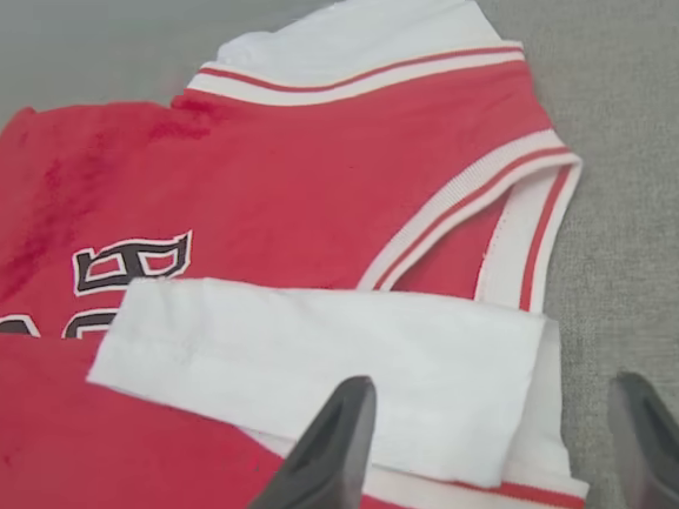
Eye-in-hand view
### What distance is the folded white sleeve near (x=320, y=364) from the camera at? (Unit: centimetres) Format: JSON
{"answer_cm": 17}

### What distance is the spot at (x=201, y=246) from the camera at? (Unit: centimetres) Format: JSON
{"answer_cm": 25}

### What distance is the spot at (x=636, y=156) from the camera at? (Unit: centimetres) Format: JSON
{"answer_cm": 19}

